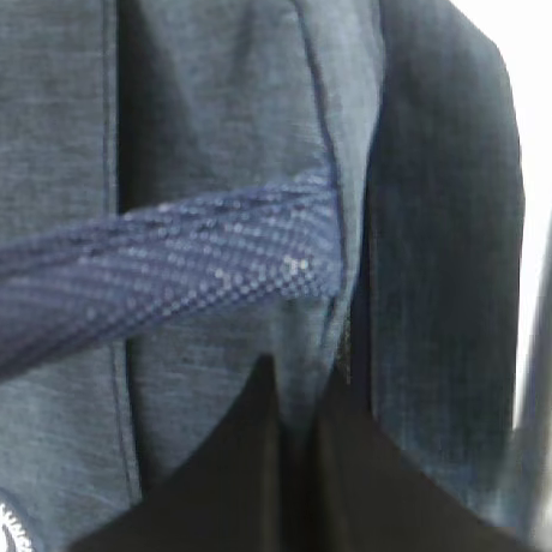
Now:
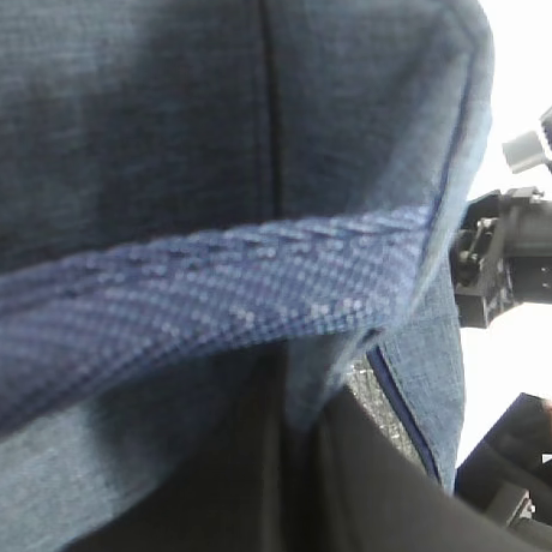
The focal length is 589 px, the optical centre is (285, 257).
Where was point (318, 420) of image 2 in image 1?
on the gripper
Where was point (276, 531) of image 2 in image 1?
on the gripper
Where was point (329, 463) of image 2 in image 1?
on the gripper
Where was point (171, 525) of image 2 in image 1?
on the gripper
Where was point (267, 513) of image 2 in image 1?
on the gripper
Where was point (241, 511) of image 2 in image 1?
on the gripper
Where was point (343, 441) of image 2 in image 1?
on the gripper
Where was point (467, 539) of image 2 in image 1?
on the gripper
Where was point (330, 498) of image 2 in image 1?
on the gripper
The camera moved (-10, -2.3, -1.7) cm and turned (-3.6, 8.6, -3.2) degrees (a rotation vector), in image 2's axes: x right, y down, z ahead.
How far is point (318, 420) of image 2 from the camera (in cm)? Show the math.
In image 1: it moves with the camera, so can't triangulate
Estimated depth ≈ 9.2 cm
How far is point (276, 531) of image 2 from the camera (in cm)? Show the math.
In image 1: it moves with the camera, so can't triangulate
Estimated depth ≈ 6.4 cm
